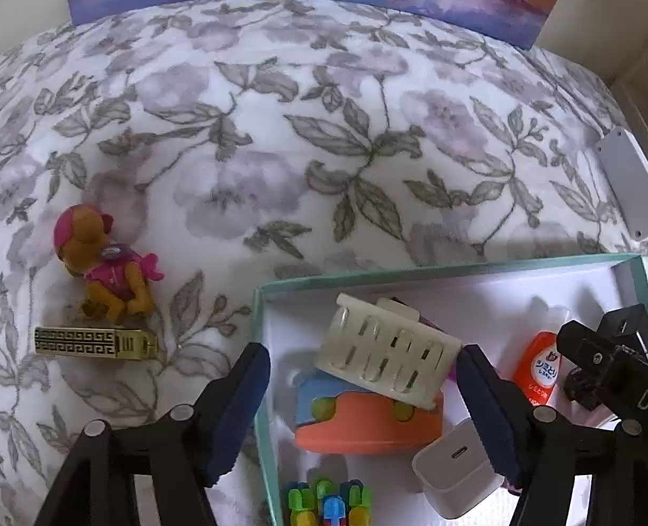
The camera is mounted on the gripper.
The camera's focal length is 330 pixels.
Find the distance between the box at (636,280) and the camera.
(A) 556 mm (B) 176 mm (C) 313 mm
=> (B) 176 mm
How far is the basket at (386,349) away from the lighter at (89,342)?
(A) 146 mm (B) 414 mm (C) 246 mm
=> (A) 146 mm
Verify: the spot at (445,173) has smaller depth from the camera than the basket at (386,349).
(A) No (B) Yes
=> (A) No
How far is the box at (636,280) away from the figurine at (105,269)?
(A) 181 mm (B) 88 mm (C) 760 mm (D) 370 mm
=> (D) 370 mm
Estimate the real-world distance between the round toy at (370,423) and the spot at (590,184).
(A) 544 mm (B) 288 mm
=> (B) 288 mm
